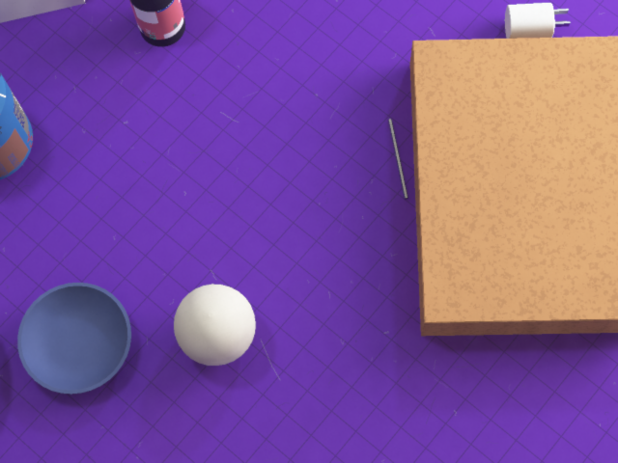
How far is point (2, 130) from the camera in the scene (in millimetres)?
1025

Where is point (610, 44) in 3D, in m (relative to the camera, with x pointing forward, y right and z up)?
(1.072, 0.261, 0.162)

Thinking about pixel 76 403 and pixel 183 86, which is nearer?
pixel 76 403

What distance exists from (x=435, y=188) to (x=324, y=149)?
0.117 meters

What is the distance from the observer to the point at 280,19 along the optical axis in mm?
1138

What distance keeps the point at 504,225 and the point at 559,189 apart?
0.056 m

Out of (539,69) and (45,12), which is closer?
(539,69)

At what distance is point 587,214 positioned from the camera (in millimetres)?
1024

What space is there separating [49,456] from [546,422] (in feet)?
1.340

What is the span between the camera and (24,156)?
1089mm

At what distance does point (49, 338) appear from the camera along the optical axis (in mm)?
1046

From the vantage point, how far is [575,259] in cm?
101.2

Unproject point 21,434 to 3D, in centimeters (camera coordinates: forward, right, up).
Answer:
(102.5, -23.7, -16.8)

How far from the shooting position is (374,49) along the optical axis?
112.7 cm

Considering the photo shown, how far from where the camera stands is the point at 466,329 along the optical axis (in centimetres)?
102.1

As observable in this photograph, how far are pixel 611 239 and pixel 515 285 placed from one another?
8.9 centimetres

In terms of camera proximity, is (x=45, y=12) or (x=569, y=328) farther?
(x=45, y=12)
